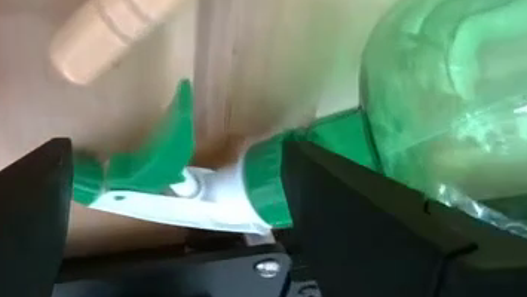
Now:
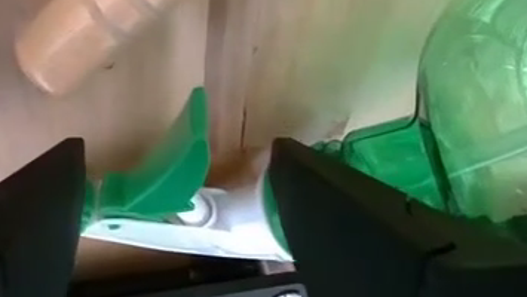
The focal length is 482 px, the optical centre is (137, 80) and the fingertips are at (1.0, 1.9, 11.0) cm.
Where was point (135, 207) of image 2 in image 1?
[137, 180]
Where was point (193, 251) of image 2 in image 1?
[186, 224]
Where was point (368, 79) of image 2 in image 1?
[330, 77]
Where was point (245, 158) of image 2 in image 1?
[229, 142]
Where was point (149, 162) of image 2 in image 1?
[148, 142]
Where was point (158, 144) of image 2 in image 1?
[155, 128]
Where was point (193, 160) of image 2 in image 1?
[181, 141]
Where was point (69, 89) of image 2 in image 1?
[88, 81]
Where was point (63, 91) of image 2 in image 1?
[83, 82]
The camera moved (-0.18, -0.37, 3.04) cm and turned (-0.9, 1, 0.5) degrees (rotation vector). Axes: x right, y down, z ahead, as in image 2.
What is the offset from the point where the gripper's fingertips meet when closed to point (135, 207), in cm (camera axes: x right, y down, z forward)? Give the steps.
In image 1: (137, 180)
Lens distortion: small
Without the rotation = (137, 180) rotated by (0.9, -1, -0.5) degrees = (129, 172)
Parallax in y = 172 − 207 = -35 px
Pixels from centre = 172 − 80 = 92 px
Depth = (focal length × move down − pixels from centre × move ahead) ÷ parallax = (482 × (-0.37) − 92 × 3.04) ÷ (-35) = (-178.34 − 279.68) ÷ (-35) = -458.02 ÷ (-35) = 13.1 cm
Right of the camera = (x − centre x) × depth ÷ focal length = (135 − 137) × 13.1 ÷ 482 = -0.1 cm
Down from the camera = (y − centre y) × depth ÷ focal length = (207 − 80) × 13.1 ÷ 482 = 3.5 cm
Offset = (right, down, depth) − fingertips = (-0.1, 3.5, 13.1) − (1.0, 1.9, 11.0) = (-1.1, 1.6, 2.1) cm
Would closing now pinch that exact spot? no
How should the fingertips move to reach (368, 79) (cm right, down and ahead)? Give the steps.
In image 1: (330, 77)
Lens distortion: small
Without the rotation = (330, 77) rotated by (0.9, -1, -0.5) degrees = (320, 68)
Parallax in x = 320 − 368 = -48 px
Pixels from centre = 320 − 137 = 183 px
Depth = (focal length × move right − pixels from centre × move ahead) ÷ parallax = (482 × (-0.18) − 183 × 3.04) ÷ (-48) = (-86.76 − 556.32) ÷ (-48) = -643.08 ÷ (-48) = 13.4 cm
Right of the camera = (x − centre x) × depth ÷ focal length = (368 − 137) × 13.4 ÷ 482 = 6.4 cm
Down from the camera = (y − centre y) × depth ÷ focal length = (79 − 80) × 13.4 ÷ 482 = 0.0 cm
Offset = (right, down, depth) − fingertips = (6.4, 0.0, 13.4) − (1.0, 1.9, 11.0) = (5.4, -1.9, 2.4) cm
Would closing now pinch that exact spot? no
